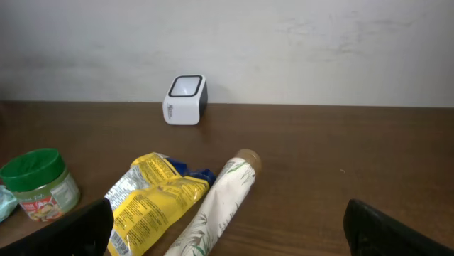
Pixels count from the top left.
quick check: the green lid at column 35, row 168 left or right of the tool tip left
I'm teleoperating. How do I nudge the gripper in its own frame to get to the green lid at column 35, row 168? left: 9.9 inches, then down: 4.0 inches, then forward: 7.0 inches
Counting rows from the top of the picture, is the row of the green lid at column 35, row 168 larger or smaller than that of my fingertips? smaller
